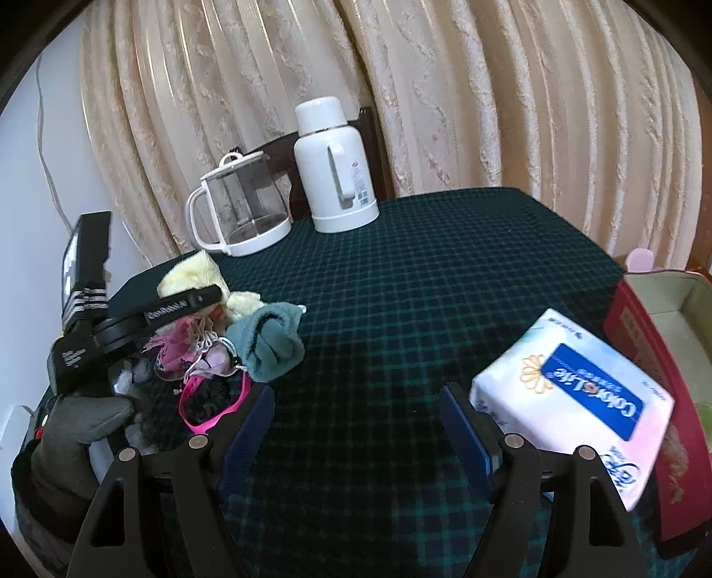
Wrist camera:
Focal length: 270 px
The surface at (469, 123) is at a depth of 515 millimetres.
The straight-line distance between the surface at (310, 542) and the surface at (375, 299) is 235 millimetres.
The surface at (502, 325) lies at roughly 224 millimetres from the camera.
